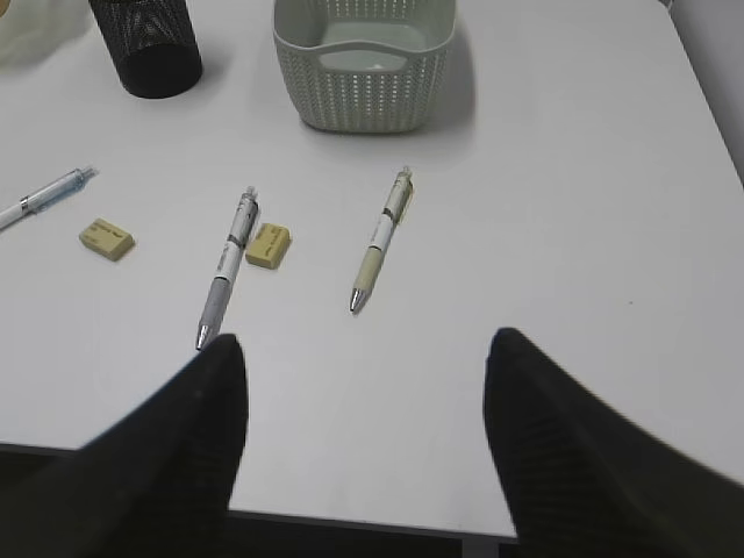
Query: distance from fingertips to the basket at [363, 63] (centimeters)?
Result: ~39.0 cm
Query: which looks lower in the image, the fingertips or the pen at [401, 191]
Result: The fingertips
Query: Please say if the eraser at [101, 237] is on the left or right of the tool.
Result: Left
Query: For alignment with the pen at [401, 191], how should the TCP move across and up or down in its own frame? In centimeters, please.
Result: 3.2 cm right; 6.5 cm down
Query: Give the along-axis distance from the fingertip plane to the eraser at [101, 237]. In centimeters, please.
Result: ~29.0 cm
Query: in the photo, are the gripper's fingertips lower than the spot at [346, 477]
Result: No
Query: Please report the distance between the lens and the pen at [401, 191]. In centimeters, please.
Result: ~44.9 cm
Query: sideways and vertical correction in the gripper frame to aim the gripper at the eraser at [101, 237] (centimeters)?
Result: 18.8 cm left; 8.6 cm down
